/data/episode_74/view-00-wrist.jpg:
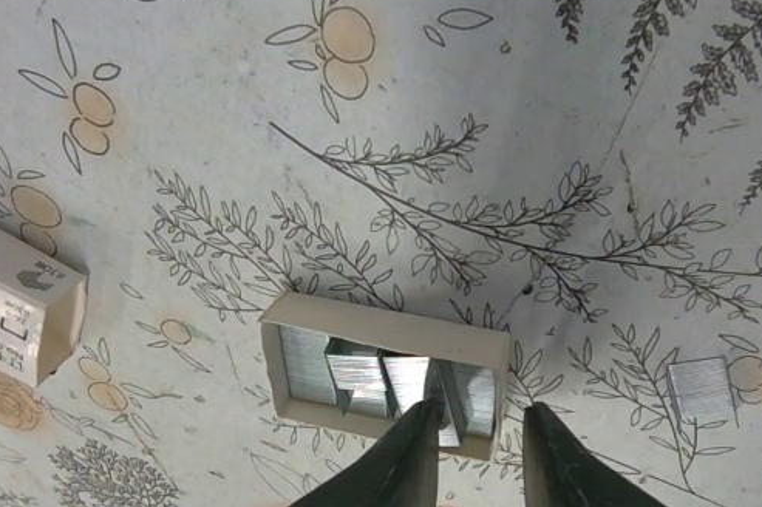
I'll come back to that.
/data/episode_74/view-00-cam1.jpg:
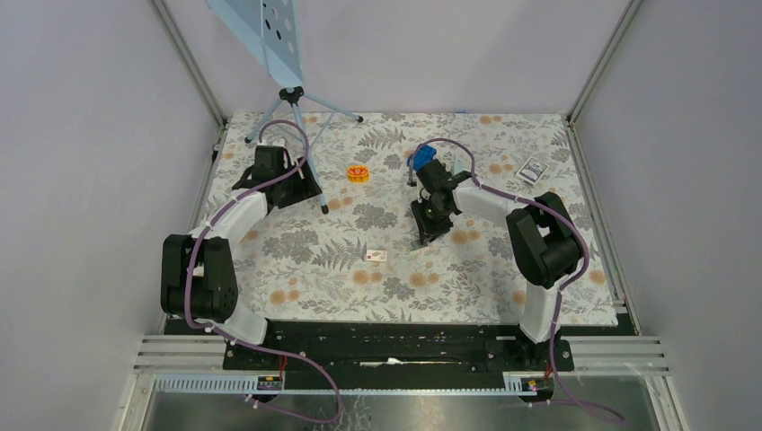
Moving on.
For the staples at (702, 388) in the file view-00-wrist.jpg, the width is 0.5 inches.
